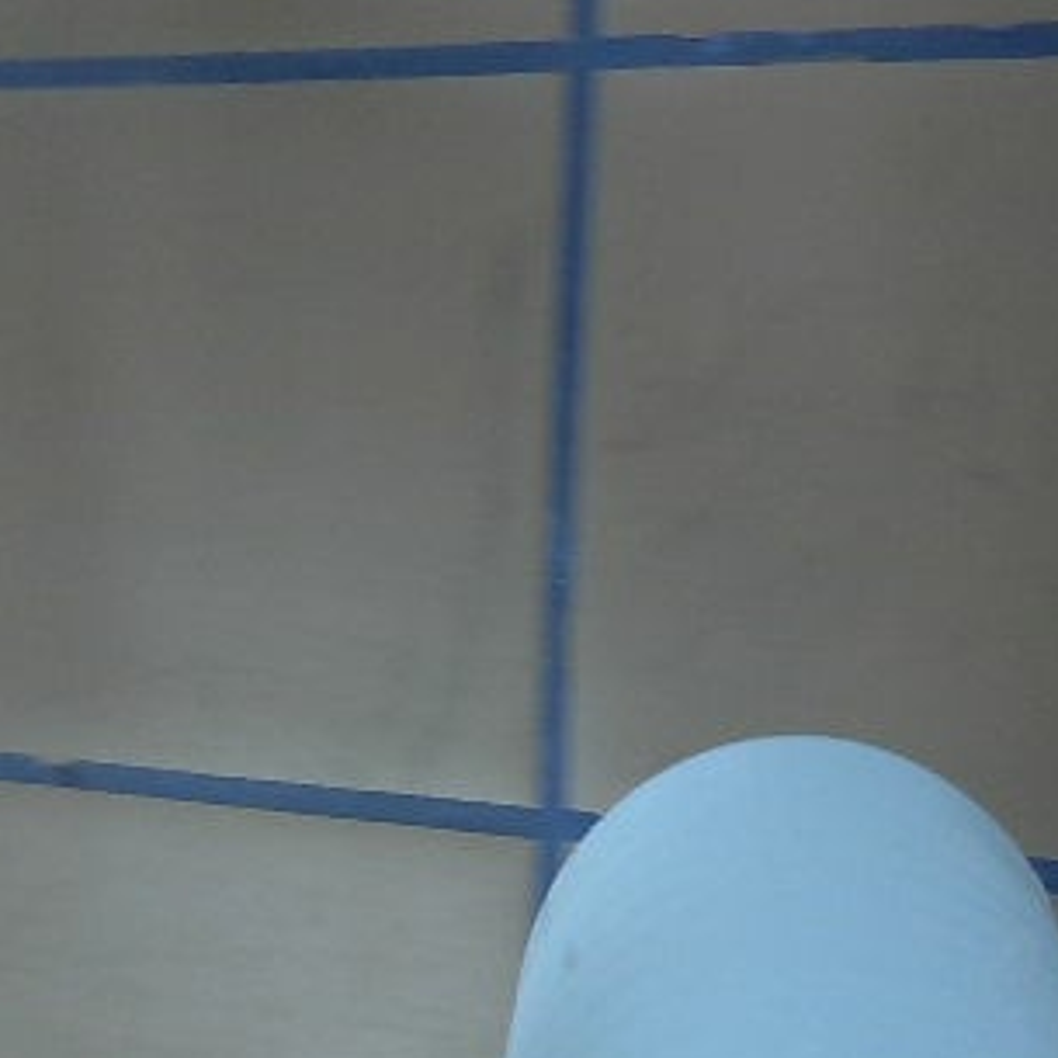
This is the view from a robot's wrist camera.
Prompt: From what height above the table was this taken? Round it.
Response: 48 centimetres

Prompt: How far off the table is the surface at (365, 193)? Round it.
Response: 0 centimetres

